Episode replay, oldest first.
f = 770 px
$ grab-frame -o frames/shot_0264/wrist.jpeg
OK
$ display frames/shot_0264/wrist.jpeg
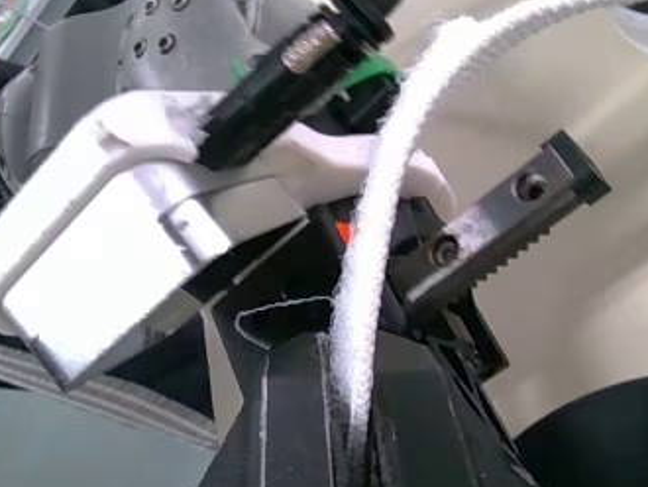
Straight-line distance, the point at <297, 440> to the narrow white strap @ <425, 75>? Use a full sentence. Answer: The point at <297, 440> and the narrow white strap @ <425, 75> sit about 6.1 centimeters from each other.
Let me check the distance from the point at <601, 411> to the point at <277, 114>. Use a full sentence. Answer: The actual distance between the point at <601, 411> and the point at <277, 114> is close to 10.1 centimeters.
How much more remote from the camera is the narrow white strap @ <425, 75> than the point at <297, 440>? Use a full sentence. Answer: Relative to the point at <297, 440>, the narrow white strap @ <425, 75> is further back by 4.2 centimeters.
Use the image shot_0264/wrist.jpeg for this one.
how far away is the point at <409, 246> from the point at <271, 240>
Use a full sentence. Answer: distance from the point at <271, 240> to the point at <409, 246> is roughly 2.7 centimeters
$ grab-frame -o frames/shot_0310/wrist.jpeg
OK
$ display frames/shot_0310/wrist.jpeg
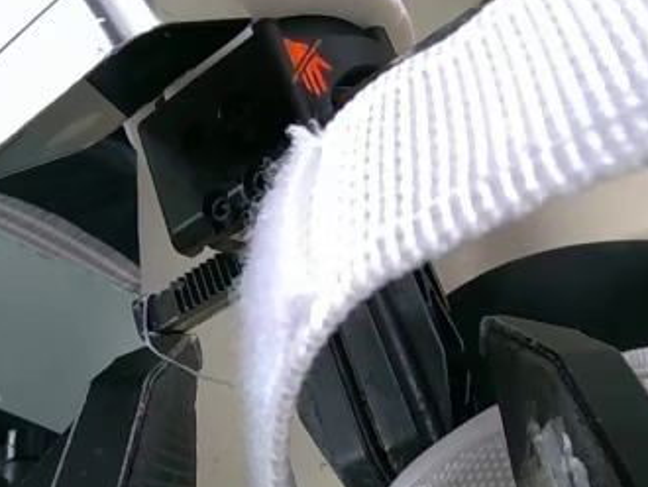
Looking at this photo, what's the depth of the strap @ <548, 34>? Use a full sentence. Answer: Along the camera's viewing axis, the strap @ <548, 34> is 6.5 centimeters out.
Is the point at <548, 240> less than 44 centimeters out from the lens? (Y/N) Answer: Y
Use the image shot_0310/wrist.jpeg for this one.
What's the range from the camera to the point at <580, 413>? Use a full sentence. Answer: Along the camera's viewing axis, the point at <580, 413> is 7.0 centimeters out.
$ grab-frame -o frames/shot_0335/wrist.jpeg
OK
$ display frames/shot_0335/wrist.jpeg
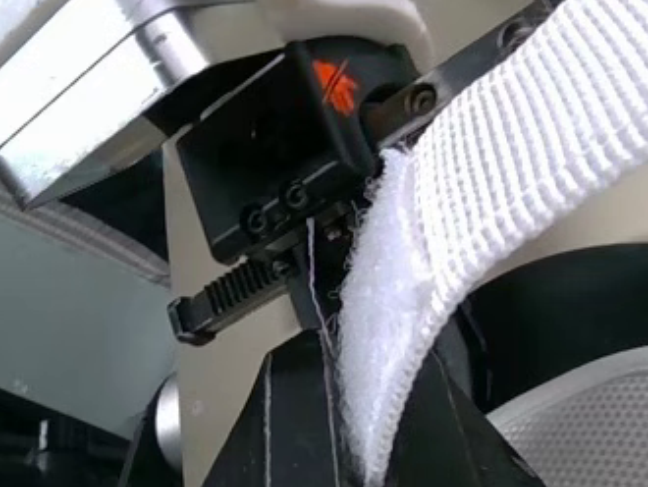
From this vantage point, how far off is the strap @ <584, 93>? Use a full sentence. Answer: The strap @ <584, 93> is at a depth of 6.5 centimeters.
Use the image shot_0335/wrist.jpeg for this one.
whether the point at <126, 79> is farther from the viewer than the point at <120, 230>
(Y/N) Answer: N
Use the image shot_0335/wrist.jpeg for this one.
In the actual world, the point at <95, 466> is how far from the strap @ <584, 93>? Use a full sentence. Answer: Going straight from the point at <95, 466> to the strap @ <584, 93> covers 57.8 centimeters.
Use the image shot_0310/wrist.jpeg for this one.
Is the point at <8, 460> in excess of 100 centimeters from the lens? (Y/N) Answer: N
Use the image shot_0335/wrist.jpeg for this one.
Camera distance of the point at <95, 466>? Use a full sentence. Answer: From where the picture was taken, the point at <95, 466> is about 57.6 centimeters away.
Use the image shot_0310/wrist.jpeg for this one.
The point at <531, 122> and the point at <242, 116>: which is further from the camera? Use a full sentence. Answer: Between the point at <531, 122> and the point at <242, 116>, the greater distance from the camera belongs to the point at <242, 116>.
